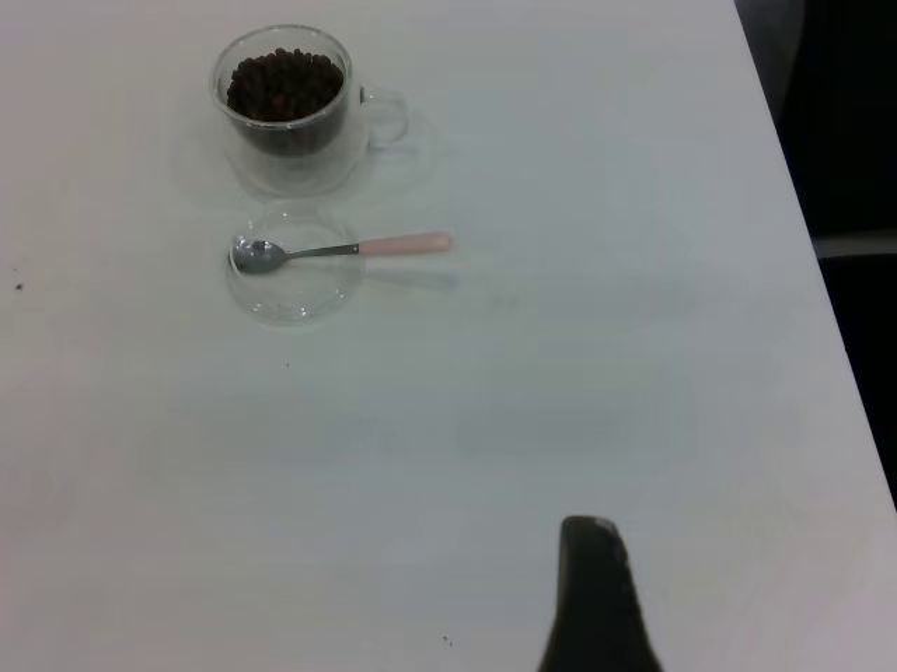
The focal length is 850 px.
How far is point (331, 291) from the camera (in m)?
0.54
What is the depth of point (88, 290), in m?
0.54
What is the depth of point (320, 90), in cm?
54.0
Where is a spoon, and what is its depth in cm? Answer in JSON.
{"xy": [254, 258], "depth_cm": 55.2}
